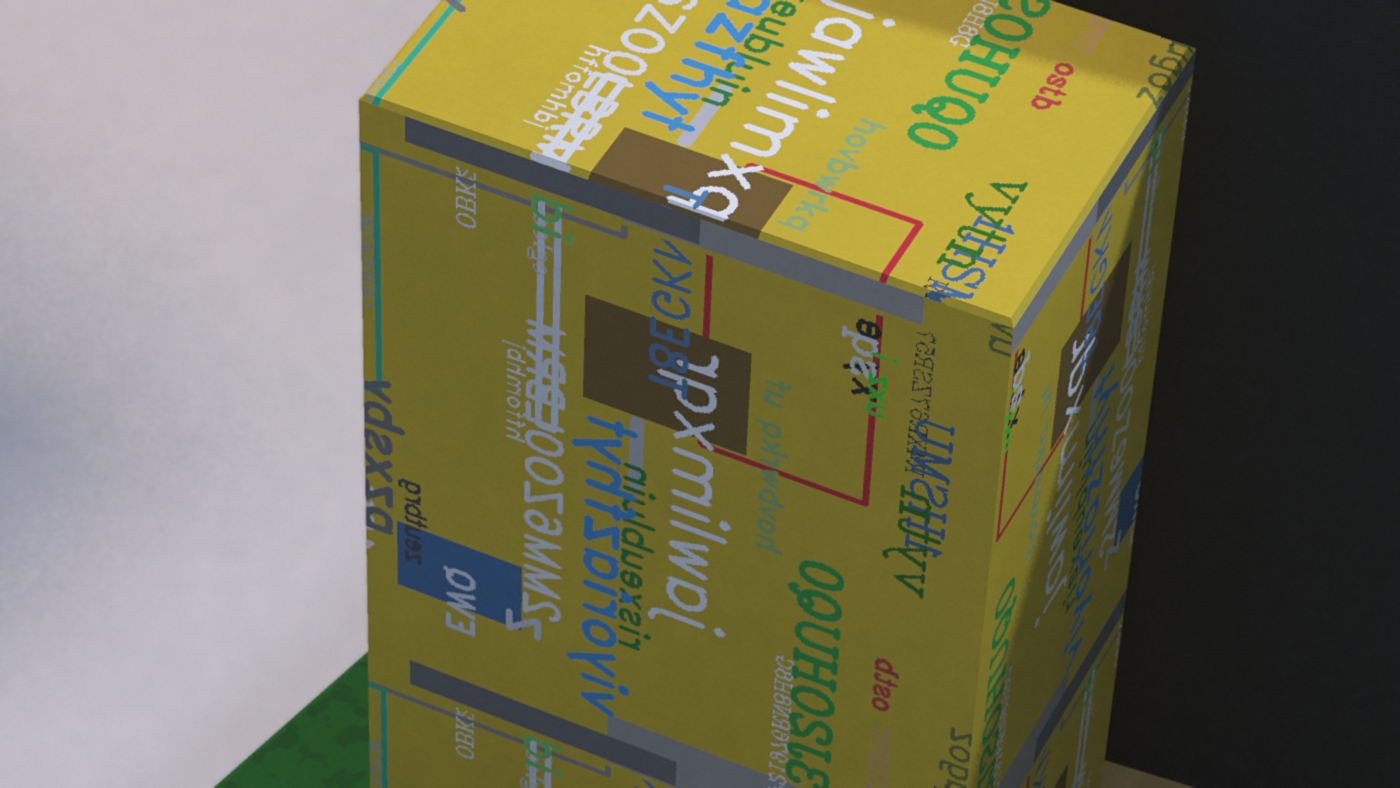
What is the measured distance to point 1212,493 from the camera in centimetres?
77.5

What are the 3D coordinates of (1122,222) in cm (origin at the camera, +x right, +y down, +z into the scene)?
(5.6, -2.3, 68.9)

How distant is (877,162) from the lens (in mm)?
675

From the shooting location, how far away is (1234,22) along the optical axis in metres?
0.71

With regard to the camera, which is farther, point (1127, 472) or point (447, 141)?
point (1127, 472)

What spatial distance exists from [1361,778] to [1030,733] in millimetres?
85

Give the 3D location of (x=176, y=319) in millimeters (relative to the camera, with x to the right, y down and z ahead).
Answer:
(-204, -29, 2035)

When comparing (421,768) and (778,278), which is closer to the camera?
(778,278)

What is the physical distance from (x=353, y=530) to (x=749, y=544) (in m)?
1.26

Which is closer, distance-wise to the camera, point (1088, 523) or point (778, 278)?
point (778, 278)

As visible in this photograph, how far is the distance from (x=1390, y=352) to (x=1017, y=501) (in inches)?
3.27

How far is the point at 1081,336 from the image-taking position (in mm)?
689

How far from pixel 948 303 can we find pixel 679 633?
85 millimetres

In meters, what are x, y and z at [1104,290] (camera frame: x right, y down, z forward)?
(0.054, -0.014, 0.692)

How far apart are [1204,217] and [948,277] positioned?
0.09 meters

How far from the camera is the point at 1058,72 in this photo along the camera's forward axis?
689 mm

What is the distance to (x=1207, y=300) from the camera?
0.75 meters

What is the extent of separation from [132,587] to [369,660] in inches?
46.71

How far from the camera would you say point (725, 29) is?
2.273ft

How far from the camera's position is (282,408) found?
6.566 feet

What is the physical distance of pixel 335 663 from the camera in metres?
1.91
